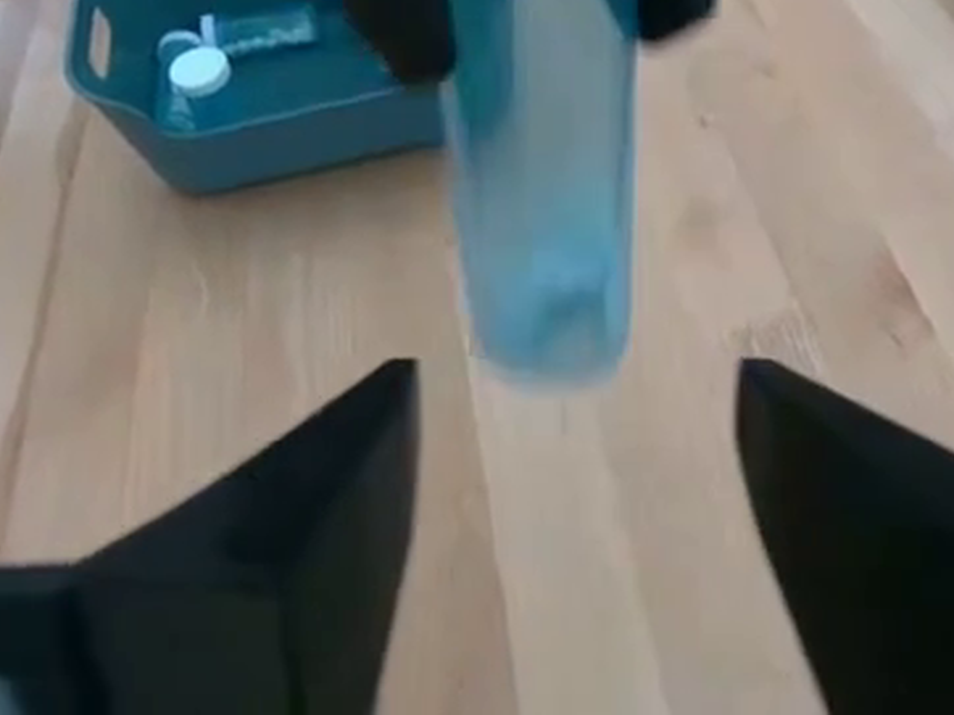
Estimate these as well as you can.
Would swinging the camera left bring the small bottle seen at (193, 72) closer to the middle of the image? yes
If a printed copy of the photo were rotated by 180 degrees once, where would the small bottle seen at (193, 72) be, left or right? right
